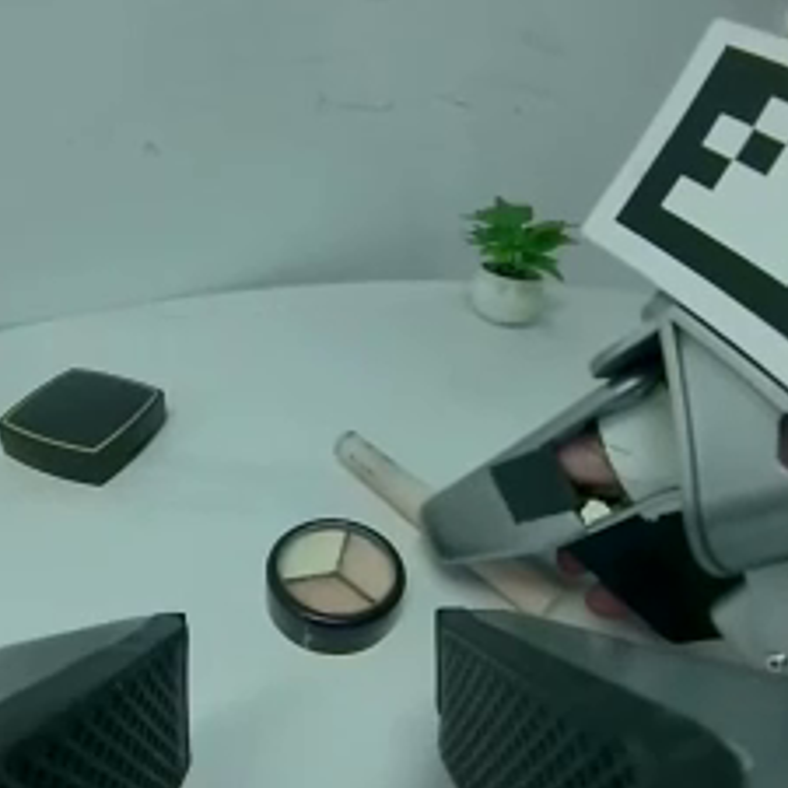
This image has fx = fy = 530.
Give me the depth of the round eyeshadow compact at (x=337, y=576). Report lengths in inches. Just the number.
7.1
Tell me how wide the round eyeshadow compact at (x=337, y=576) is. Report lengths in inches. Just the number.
1.9
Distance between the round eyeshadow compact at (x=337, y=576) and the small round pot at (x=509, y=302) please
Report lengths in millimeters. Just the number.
308
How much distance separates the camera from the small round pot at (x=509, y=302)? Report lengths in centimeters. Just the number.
41.7
